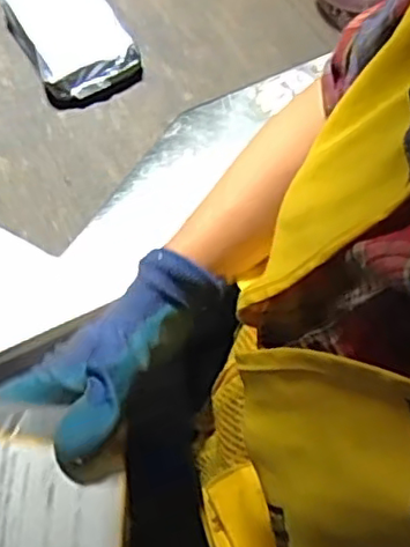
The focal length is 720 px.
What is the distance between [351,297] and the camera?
31.2cm

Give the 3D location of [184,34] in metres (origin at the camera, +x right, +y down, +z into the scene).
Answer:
(-0.024, -0.275, 0.802)

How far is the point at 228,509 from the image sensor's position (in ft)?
1.453

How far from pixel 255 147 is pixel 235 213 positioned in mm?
52

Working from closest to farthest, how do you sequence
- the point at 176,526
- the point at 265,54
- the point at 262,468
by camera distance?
1. the point at 262,468
2. the point at 265,54
3. the point at 176,526

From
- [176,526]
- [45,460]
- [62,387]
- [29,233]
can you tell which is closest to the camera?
[45,460]

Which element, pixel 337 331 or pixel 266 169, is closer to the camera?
pixel 337 331

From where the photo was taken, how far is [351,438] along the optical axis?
292mm

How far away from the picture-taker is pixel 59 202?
68.8 centimetres

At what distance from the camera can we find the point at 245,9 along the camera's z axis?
828 millimetres

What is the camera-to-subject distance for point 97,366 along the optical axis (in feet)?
1.400

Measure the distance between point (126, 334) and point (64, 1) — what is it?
440 mm

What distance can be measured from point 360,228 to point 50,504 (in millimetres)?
221

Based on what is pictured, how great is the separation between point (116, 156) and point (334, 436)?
1.541 feet

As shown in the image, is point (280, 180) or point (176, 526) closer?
point (280, 180)

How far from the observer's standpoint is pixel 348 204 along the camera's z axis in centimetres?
32.4

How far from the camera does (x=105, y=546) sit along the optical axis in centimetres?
39.5

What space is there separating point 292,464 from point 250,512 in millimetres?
131

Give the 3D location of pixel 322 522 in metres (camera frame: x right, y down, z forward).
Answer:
(0.048, 0.101, 0.302)

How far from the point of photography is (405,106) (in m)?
0.309

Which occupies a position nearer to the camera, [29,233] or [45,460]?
[45,460]

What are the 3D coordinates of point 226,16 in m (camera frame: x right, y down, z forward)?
(0.026, -0.303, 0.822)

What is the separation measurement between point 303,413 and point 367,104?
0.526ft
